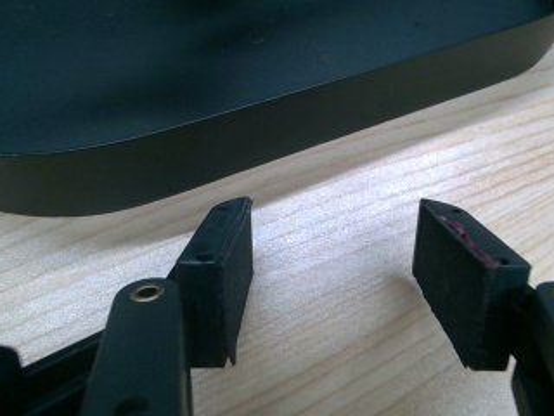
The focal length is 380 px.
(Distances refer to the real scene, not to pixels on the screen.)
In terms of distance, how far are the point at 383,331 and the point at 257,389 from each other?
3.6cm

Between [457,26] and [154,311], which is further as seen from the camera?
[457,26]

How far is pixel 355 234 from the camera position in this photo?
0.378 ft

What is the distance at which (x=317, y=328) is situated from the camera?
0.330ft

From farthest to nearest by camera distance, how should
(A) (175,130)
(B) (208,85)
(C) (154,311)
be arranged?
(B) (208,85) > (A) (175,130) > (C) (154,311)

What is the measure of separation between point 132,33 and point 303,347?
0.142 meters

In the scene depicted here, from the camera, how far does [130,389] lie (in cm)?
4.8

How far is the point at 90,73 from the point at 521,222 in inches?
6.45

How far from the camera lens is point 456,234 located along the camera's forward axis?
2.95 inches

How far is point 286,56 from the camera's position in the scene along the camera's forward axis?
0.154 m

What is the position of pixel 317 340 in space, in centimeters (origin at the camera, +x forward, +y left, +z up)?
(9.9, -1.1, -3.5)

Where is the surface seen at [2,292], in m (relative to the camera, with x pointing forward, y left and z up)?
(0.105, 0.074, -0.023)

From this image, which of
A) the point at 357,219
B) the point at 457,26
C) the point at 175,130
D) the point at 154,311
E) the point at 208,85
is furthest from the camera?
the point at 457,26

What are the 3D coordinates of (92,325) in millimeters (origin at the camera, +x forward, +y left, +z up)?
(101, 48, -31)

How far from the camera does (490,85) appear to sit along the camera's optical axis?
0.498ft

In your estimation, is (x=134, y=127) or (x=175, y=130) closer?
(x=175, y=130)

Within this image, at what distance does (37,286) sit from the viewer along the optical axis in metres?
0.106

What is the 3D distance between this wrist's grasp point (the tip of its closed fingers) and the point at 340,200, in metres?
0.014

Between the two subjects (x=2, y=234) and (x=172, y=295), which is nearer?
(x=172, y=295)

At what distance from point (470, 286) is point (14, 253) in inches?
4.68

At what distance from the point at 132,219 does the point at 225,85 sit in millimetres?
62

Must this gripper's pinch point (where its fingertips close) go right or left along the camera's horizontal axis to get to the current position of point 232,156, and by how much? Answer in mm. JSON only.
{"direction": "left", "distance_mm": 29}

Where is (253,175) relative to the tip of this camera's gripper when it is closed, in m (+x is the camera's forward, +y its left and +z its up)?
(0.013, 0.024, 0.018)

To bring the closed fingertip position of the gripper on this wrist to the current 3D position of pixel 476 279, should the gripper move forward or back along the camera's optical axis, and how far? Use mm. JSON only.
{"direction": "back", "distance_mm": 45}

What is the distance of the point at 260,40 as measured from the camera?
15.9cm

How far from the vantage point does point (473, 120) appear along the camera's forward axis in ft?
0.465

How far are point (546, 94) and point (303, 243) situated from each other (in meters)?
0.125
